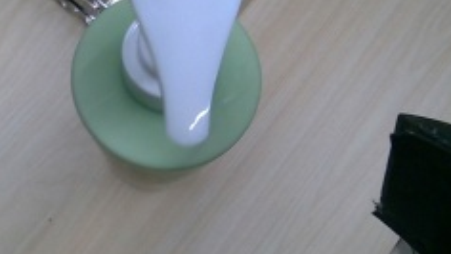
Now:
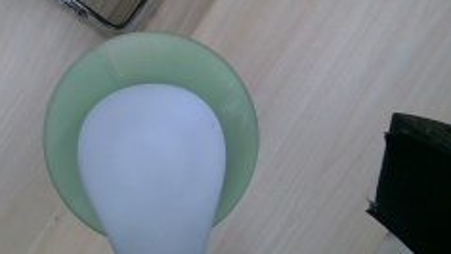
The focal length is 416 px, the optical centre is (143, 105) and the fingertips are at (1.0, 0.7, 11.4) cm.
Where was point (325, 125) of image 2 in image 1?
[319, 156]
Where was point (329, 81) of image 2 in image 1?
[323, 117]
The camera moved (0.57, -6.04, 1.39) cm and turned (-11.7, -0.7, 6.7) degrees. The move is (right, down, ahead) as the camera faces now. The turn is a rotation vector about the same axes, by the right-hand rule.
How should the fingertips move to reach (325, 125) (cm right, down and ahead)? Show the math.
Same point in image 1: (319, 156)
Lens distortion: small
With the camera's turn undone = (319, 156) rotated by (11.7, 0.7, -6.7) degrees = (325, 50)
Disparity in y = 50 - 125 = -75 px
Pixels from centre = 50 - 105 = -55 px
Depth = (focal length * move down - pixels from centre * move ahead) / disparity = (416 * (-6.04) - (-55) * 1.39) / (-75) = (-2512.64 - (-76.45)) / (-75) = -2436.19 / (-75) = 32.5 cm
Right of the camera = (x - centre x) * depth / focal length = (325 - 143) * 32.5 / 416 = 14.2 cm
Down from the camera = (y - centre y) * depth / focal length = (125 - 105) * 32.5 / 416 = 1.6 cm
From the fingertips = (right, down, depth) - fingertips = (14.2, 1.6, 32.5) - (1.0, 0.7, 11.4) = (13.2, 0.9, 21.1) cm
Between the fingers? no
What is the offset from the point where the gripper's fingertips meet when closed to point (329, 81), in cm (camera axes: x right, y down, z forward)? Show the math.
Same point in image 1: (323, 117)
Lens distortion: small
With the camera's turn undone = (323, 117) rotated by (11.7, 0.7, -6.7) degrees = (328, 9)
Disparity in y = 9 - 81 = -72 px
Pixels from centre = 9 - 105 = -96 px
Depth = (focal length * move down - pixels from centre * move ahead) / disparity = (416 * (-6.04) - (-96) * 1.39) / (-72) = (-2512.64 - (-133.44)) / (-72) = -2379.2 / (-72) = 33.0 cm
Right of the camera = (x - centre x) * depth / focal length = (329 - 143) * 33.0 / 416 = 14.8 cm
Down from the camera = (y - centre y) * depth / focal length = (81 - 105) * 33.0 / 416 = -1.9 cm
From the fingertips = (right, down, depth) - fingertips = (14.8, -1.9, 33.0) - (1.0, 0.7, 11.4) = (13.8, -2.6, 21.6) cm
Between the fingers? no
